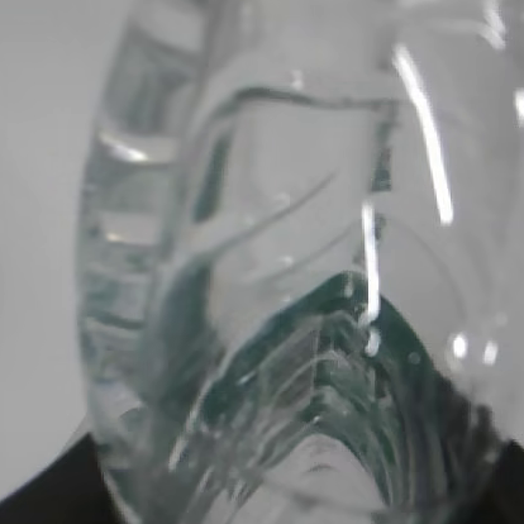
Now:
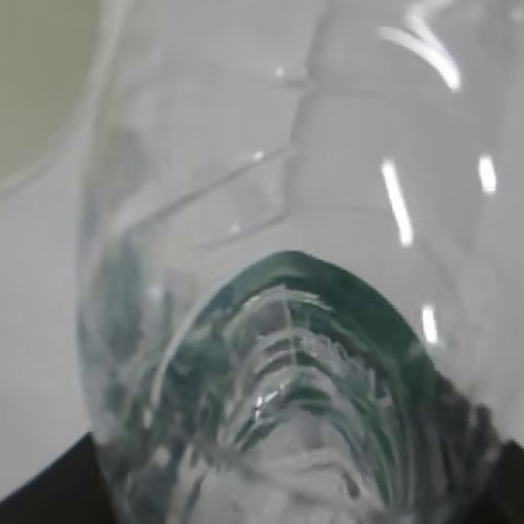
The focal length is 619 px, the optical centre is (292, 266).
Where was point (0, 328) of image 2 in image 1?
out of view
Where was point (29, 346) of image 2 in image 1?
out of view
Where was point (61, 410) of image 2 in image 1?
out of view
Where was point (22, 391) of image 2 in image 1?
out of view
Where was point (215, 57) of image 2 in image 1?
out of view
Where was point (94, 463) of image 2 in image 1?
on the gripper
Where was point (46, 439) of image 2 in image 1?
out of view
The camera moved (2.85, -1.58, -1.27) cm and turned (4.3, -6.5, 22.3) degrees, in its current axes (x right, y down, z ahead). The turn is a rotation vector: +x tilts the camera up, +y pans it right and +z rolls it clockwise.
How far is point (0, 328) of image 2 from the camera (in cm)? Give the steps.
Same point in image 1: out of view, so can't triangulate
Depth by eye: about 34.5 cm
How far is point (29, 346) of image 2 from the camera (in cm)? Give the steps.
Same point in image 1: out of view, so can't triangulate
Depth by eye: about 36.3 cm
